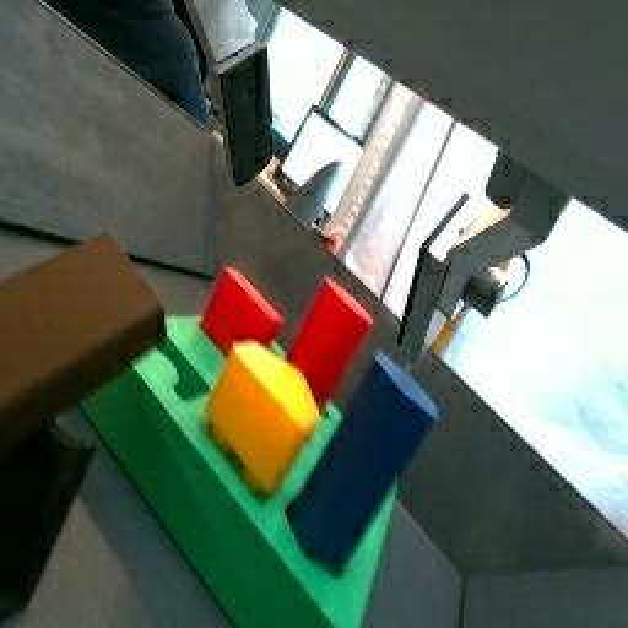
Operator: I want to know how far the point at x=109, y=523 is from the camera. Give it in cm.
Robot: Approx. 23.1 cm.
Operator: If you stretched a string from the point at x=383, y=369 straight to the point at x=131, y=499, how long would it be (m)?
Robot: Approx. 0.178 m.
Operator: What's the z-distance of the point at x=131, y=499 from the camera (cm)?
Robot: Approx. 25.2 cm.
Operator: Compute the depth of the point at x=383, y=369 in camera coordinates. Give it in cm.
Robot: Approx. 22.8 cm.
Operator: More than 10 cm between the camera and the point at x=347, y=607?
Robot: Yep.
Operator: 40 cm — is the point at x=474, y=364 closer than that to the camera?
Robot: Nope.
